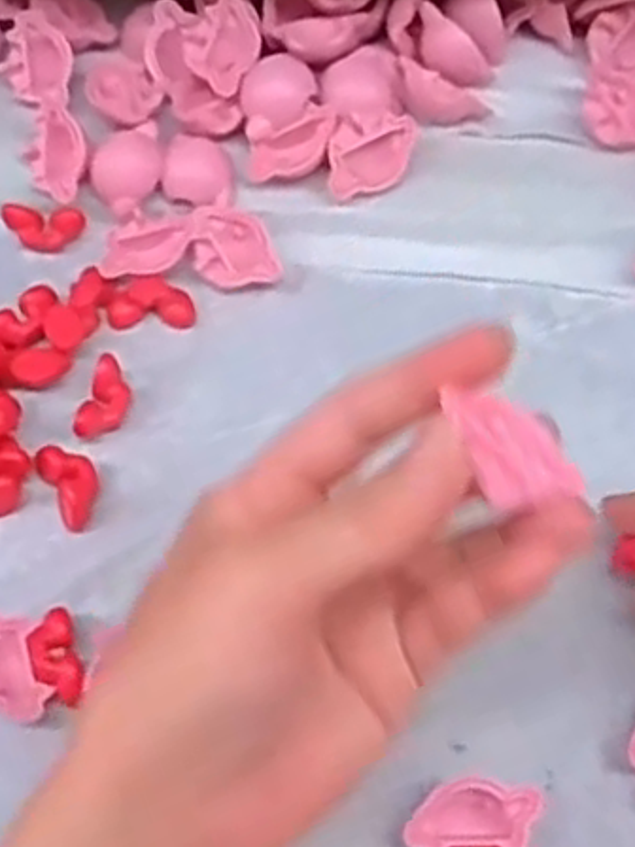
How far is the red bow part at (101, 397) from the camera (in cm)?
42.0
